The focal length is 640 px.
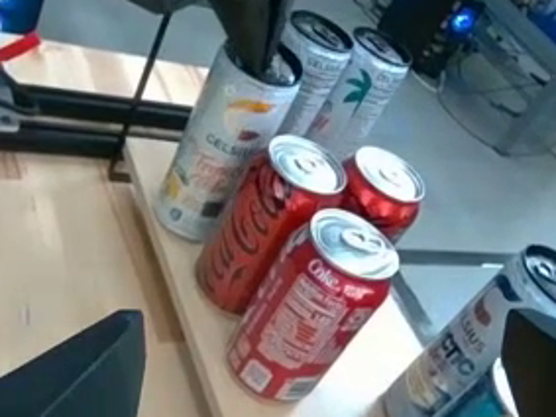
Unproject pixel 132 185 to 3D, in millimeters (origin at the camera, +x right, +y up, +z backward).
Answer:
(-131, 20, -578)

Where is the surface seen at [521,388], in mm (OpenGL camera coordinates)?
(38, -28, -100)

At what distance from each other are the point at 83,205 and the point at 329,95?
22.2cm

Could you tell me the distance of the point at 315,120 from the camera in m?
0.539

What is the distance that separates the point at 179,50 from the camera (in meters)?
2.628

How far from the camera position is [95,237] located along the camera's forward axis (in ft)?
1.689

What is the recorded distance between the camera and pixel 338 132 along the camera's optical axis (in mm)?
541

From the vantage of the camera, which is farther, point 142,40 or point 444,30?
point 444,30

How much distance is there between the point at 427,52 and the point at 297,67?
125.28 inches

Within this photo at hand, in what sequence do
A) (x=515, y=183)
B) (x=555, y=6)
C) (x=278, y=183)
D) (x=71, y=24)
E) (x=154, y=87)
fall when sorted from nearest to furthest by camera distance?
(x=278, y=183), (x=154, y=87), (x=71, y=24), (x=515, y=183), (x=555, y=6)

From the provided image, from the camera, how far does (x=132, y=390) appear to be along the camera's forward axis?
0.098 meters

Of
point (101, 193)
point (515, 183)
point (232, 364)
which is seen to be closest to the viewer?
point (232, 364)

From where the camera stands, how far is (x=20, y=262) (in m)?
0.463

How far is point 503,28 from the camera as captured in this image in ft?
10.808

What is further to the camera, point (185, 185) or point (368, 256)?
point (185, 185)

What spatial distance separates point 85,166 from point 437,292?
5.772ft

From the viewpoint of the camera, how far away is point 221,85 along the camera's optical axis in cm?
41.7

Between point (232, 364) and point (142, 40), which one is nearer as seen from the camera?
point (232, 364)

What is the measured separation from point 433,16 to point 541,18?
57.0 cm

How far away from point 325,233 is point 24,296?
22.7 centimetres

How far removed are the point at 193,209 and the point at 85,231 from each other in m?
0.099

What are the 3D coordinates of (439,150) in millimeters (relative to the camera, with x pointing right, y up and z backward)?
(742, 266, -2962)

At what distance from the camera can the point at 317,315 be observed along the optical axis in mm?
359
